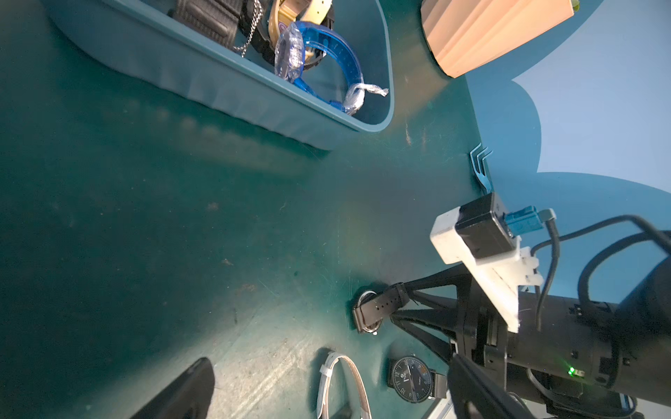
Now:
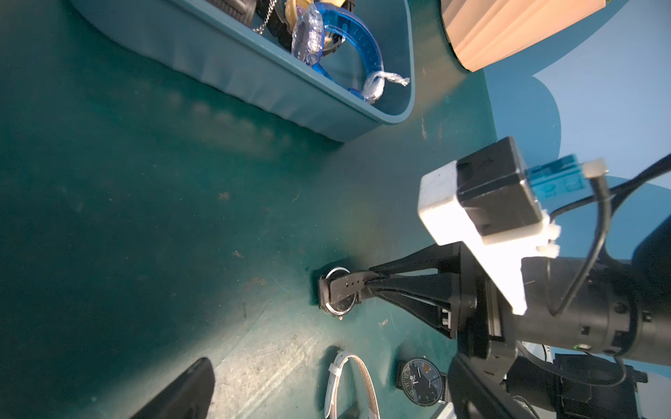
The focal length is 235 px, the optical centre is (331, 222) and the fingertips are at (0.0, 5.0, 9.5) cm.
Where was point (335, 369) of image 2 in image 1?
[325, 370]
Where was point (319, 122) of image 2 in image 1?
[303, 132]
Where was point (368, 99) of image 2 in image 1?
[349, 110]
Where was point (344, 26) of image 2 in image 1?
[324, 41]
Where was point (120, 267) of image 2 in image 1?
[112, 279]
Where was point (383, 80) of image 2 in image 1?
[363, 91]
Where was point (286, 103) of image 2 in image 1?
[270, 116]
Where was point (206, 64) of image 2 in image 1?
[192, 83]
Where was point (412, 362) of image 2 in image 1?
[403, 361]
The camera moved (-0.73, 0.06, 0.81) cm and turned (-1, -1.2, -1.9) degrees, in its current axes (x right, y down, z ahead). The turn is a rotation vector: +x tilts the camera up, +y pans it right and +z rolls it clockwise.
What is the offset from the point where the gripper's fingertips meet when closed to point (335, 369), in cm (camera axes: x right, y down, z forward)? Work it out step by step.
Match in image 1: (325, 370)
Lens distortion: small, but non-square pixels can throw off triangulation
Depth by eye ≈ 18.9 cm
Right of the camera ≈ 0.3 cm
Down from the camera ≈ 11.1 cm
Offset = (right, down, depth) − fingertips = (0.3, 11.1, 18.9) − (0.0, 5.0, 9.5) = (0.3, 6.1, 9.4) cm
If I closed now, would that point be between the fingertips? no
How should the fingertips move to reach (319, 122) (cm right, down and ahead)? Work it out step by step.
Match in image 1: (303, 132)
Lens distortion: small
With the camera's turn undone = (303, 132) rotated by (1, 1.2, 1.9) degrees = (311, 127)
Disparity in x = 311 − 319 = -8 px, too small to triangulate
Depth by eye ≈ 19.1 cm
Right of the camera ≈ -1.0 cm
Down from the camera ≈ -7.6 cm
Offset = (right, down, depth) − fingertips = (-1.0, -7.6, 19.1) − (0.0, 5.0, 9.5) = (-1.0, -12.6, 9.6) cm
If I closed now, would that point be between the fingertips? no
